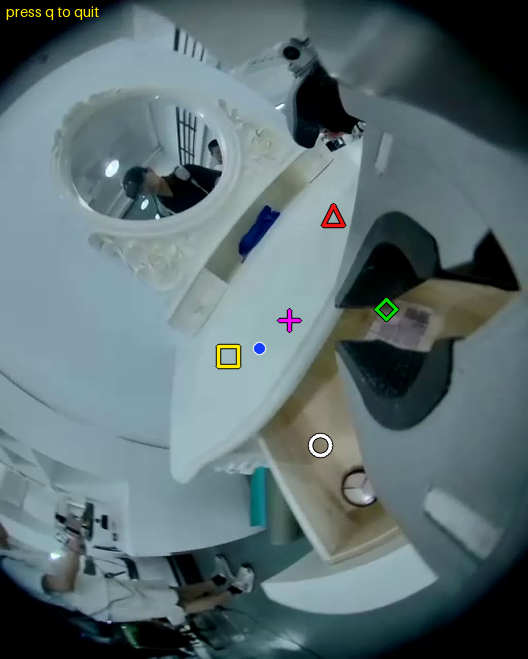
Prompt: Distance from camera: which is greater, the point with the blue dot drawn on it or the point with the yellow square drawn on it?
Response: The point with the yellow square drawn on it is further away.

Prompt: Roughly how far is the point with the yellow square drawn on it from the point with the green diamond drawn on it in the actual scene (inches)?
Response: I get 10.3 inches.

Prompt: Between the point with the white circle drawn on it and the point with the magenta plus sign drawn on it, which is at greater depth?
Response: The point with the white circle drawn on it, I'd say.

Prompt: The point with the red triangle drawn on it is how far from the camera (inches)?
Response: Maybe 7.5 inches.

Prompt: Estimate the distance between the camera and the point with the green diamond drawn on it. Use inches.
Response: I'd estimate 8.1 inches.

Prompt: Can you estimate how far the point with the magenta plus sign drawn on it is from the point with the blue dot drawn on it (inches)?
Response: Somewhere around 1.9 inches.

